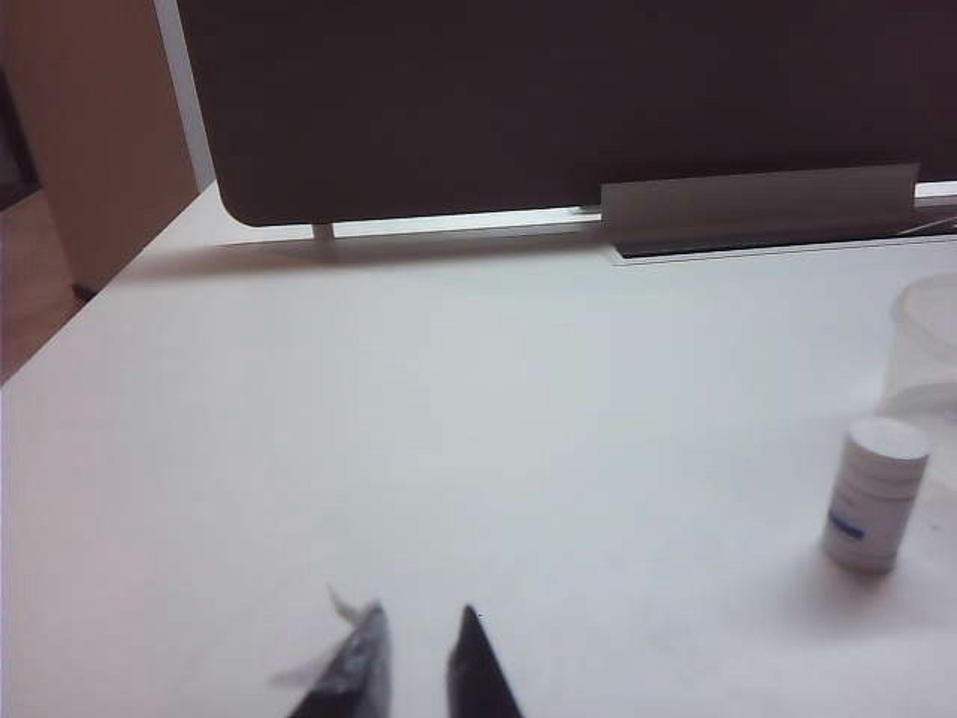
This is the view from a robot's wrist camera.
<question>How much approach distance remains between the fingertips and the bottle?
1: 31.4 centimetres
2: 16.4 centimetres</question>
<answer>2</answer>
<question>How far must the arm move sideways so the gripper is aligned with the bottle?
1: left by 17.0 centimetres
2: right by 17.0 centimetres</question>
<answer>2</answer>
